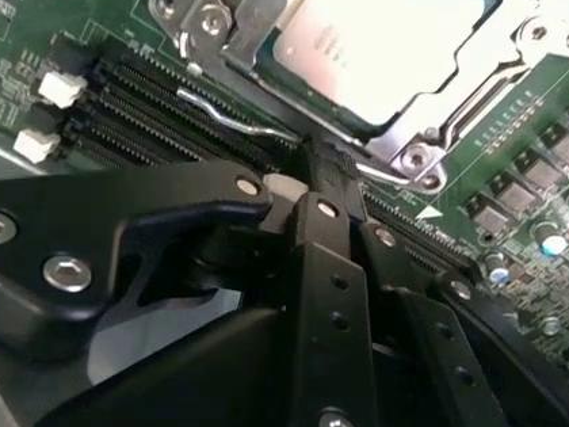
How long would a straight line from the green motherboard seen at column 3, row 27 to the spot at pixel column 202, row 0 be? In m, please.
Around 0.058 m.
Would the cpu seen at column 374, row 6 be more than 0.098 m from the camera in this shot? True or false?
True.
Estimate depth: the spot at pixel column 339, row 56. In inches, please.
Around 5.5 in.
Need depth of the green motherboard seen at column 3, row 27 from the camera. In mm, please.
Around 146 mm.
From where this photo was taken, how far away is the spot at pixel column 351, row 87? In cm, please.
Around 14.5 cm.
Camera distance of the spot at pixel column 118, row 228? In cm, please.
Around 8.6 cm.
